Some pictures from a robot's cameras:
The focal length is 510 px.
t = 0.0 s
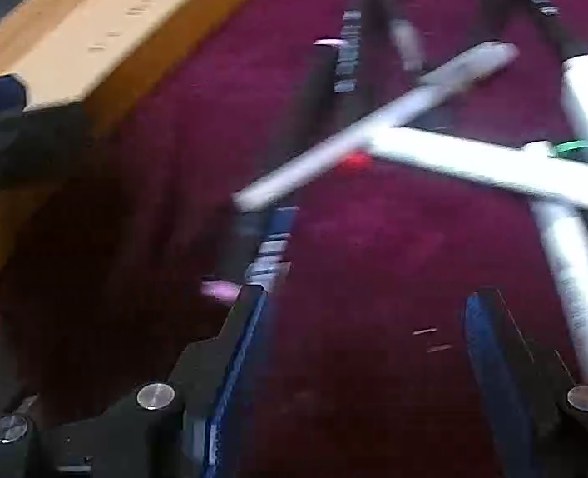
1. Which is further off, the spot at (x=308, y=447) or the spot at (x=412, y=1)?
The spot at (x=412, y=1)
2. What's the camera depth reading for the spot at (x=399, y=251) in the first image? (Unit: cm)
19.9 cm
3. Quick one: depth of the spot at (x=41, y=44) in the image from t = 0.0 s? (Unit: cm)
39.6 cm
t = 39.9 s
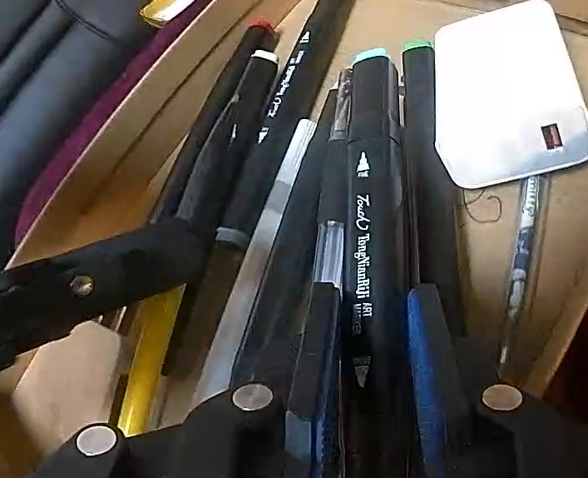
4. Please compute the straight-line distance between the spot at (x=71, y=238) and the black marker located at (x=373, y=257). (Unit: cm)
17.1 cm
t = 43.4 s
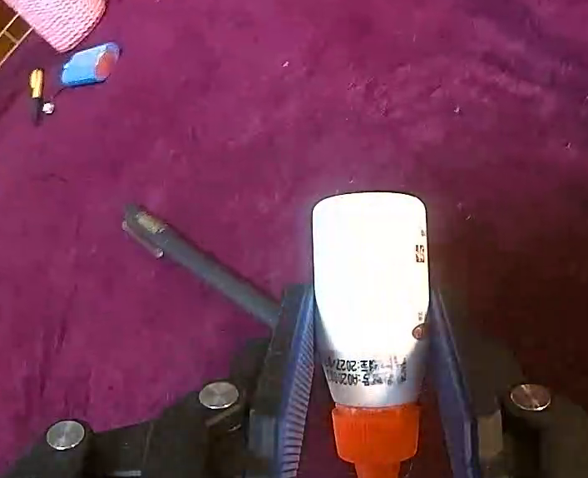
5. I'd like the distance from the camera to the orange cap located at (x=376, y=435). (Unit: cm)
11.0 cm
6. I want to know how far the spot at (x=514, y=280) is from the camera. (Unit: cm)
15.0 cm
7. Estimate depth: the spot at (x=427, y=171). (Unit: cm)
18.6 cm
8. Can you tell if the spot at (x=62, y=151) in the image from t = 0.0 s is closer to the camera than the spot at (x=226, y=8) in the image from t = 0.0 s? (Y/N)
Y
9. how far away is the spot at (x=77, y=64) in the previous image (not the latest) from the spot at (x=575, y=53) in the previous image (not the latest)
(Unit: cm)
99.9 cm
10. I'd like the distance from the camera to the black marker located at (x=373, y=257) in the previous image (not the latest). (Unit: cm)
12.6 cm
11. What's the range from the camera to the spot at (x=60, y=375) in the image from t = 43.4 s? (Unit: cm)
26.6 cm
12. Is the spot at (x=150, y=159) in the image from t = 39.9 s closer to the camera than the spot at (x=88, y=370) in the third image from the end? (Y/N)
N
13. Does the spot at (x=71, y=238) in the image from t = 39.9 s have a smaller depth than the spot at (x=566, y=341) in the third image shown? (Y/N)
N
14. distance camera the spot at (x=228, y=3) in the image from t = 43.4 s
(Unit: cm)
33.7 cm
